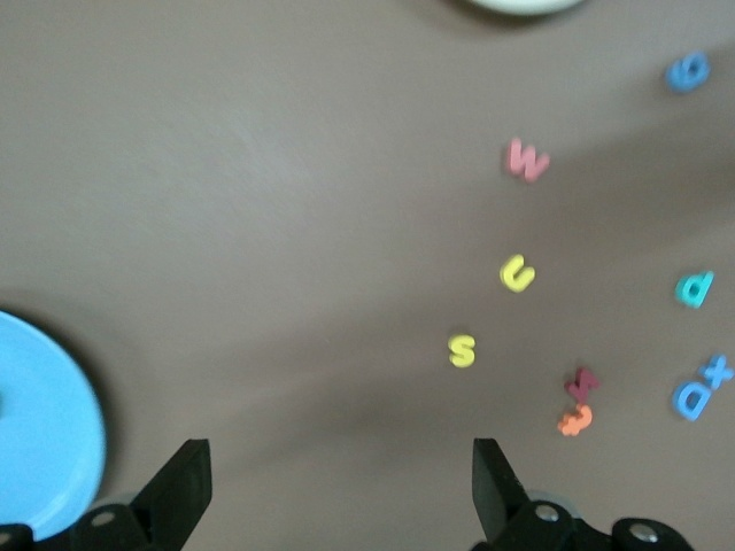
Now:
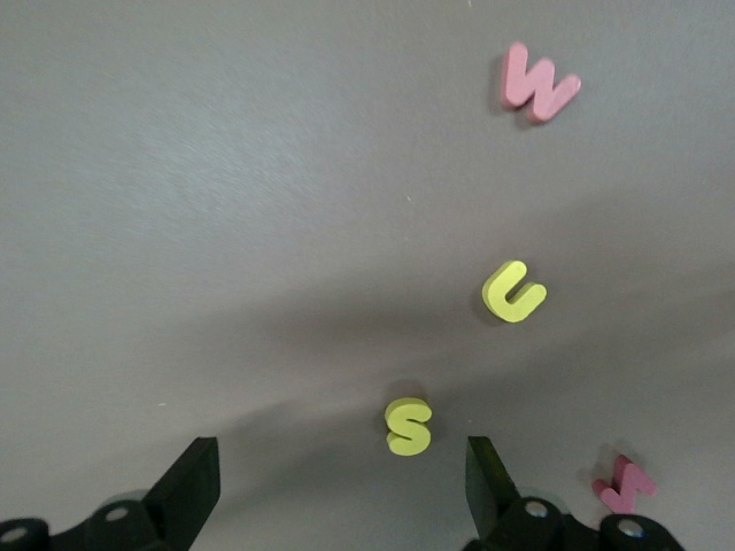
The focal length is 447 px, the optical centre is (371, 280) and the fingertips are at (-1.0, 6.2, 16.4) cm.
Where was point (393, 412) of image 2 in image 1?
[453, 341]
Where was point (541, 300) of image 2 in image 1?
[532, 277]
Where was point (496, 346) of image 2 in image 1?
[508, 306]
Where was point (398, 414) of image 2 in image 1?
[456, 342]
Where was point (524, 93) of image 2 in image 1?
[520, 167]
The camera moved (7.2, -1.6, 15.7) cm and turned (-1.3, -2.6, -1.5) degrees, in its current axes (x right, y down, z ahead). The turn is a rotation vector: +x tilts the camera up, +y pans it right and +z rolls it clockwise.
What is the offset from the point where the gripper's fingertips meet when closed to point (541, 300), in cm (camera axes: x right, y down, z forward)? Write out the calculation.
Match in image 1: (532, 277)
Lens distortion: small
Without the rotation = (532, 277) rotated by (1.3, 2.6, 1.5) degrees = (556, 271)
Disparity in y = 271 - 300 = -29 px
Pixels from centre = 271 - 280 = -9 px
Depth = (focal length * move down - pixels from centre * move ahead) / disparity = (447 * (-1.6) - (-9) * 15.7) / (-29) = (-715.2 - (-141.3)) / (-29) = -573.9 / (-29) = 19.8 cm
Right of the camera = (x - centre x) * depth / focal length = (541 - 371) * 19.8 / 447 = 7.5 cm
Down from the camera = (y - centre y) * depth / focal length = (300 - 280) * 19.8 / 447 = 0.9 cm
From the fingertips = (right, down, depth) - fingertips = (7.5, 0.9, 19.8) - (-1.0, 6.2, 16.4) = (8.5, -5.3, 3.4) cm
Would the fingertips close on that exact spot? no
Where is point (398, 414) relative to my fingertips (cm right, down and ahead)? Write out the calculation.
Match in image 1: (456, 342)
Lens distortion: small
Without the rotation = (456, 342) rotated by (1.3, 2.6, 1.5) degrees = (475, 335)
Disparity in y = 335 - 414 = -79 px
Pixels from centre = 335 - 280 = 55 px
Depth = (focal length * move down - pixels from centre * move ahead) / disparity = (447 * (-1.6) - 55 * 15.7) / (-79) = (-715.2 - 863.5) / (-79) = -1578.7 / (-79) = 20.0 cm
Right of the camera = (x - centre x) * depth / focal length = (398 - 371) * 20.0 / 447 = 1.2 cm
Down from the camera = (y - centre y) * depth / focal length = (414 - 280) * 20.0 / 447 = 6.0 cm
From the fingertips = (right, down, depth) - fingertips = (1.2, 6.0, 20.0) - (-1.0, 6.2, 16.4) = (2.2, -0.2, 3.6) cm
Would the fingertips close on that exact spot? no
